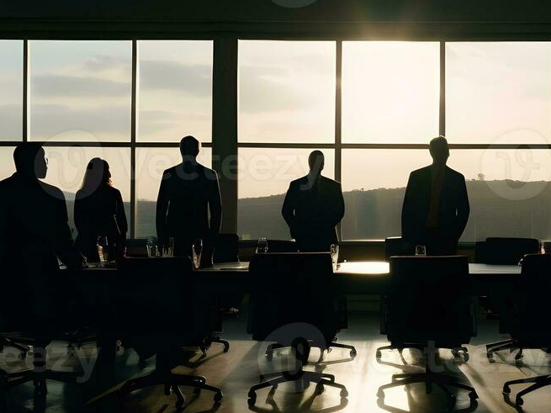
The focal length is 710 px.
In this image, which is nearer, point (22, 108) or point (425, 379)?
point (425, 379)

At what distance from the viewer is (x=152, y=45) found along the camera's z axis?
9446 mm

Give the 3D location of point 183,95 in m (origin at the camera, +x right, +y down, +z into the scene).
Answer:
(-1.17, -1.46, 9.51)

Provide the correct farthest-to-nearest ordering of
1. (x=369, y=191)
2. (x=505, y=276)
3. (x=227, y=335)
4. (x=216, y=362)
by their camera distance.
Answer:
1. (x=369, y=191)
2. (x=227, y=335)
3. (x=216, y=362)
4. (x=505, y=276)

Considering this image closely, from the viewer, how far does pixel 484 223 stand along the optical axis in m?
9.16

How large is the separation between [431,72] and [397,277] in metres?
5.26

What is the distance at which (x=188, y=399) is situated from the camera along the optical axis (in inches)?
196

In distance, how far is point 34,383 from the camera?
522 cm

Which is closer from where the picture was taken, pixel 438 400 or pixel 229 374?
pixel 438 400

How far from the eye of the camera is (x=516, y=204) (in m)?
9.09

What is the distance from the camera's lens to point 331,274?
4.47 metres

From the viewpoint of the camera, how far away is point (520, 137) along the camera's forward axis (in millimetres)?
8961

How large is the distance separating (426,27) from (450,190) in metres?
3.95

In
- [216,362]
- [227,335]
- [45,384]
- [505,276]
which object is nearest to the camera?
[505,276]

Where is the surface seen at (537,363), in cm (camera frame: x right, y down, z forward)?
(228, 137, 602)

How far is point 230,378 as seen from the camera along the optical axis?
568 centimetres

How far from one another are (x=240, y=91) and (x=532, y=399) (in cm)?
578

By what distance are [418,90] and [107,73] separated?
13.3 feet

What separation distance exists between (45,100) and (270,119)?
2956 millimetres

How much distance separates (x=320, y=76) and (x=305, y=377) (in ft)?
16.8

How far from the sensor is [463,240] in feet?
30.7

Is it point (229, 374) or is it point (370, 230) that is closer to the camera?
point (229, 374)

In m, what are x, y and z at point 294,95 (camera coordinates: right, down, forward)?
(0.27, -1.44, 9.26)
